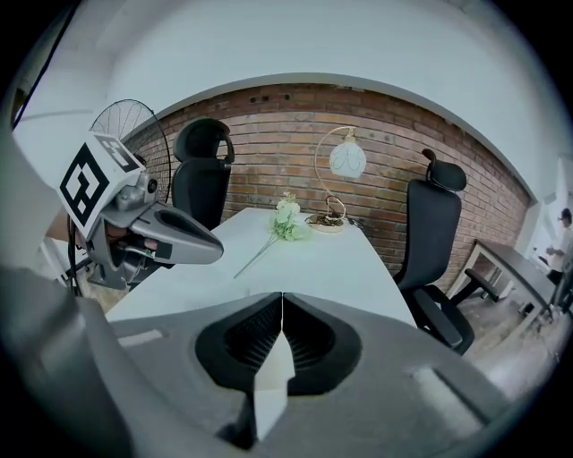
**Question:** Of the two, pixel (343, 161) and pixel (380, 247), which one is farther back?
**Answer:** pixel (380, 247)

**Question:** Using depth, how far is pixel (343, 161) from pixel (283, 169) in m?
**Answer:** 0.38 m

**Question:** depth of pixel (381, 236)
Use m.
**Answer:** 0.72 m

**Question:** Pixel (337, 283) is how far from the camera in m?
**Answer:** 0.29 m

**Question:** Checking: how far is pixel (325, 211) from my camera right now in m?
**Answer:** 0.74 m

